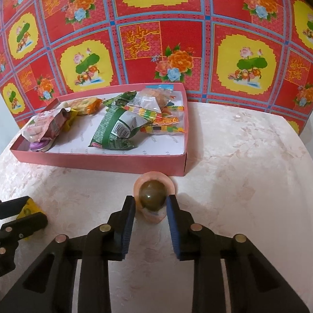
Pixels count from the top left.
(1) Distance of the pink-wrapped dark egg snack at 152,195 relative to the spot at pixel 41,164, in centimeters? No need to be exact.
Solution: approximately 18 cm
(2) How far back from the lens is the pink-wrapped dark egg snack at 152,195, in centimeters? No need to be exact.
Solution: approximately 12 cm
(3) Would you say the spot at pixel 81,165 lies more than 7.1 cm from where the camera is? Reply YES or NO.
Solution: YES
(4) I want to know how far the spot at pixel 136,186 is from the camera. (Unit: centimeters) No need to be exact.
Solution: approximately 13 cm
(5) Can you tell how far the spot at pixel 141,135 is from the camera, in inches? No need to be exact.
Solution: approximately 8 in
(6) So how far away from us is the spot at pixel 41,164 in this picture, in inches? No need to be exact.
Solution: approximately 7 in
